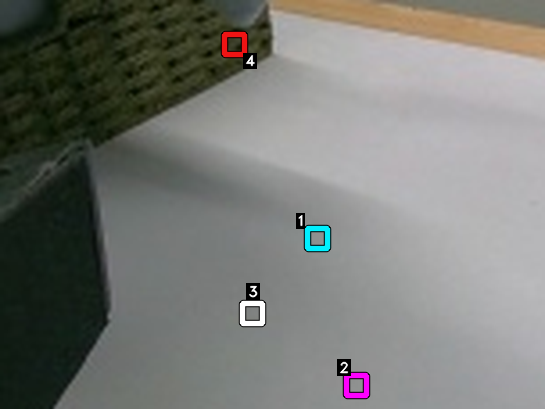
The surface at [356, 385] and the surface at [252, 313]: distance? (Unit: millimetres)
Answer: The distance is about 58 millimeters.
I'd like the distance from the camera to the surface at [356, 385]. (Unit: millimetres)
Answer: About 271 millimeters from the camera.
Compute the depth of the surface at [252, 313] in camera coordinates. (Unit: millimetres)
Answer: Close to 312 millimeters.
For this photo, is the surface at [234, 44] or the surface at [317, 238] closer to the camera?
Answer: The closer one is the surface at [317, 238].
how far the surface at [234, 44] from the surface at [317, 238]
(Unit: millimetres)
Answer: About 201 millimeters.
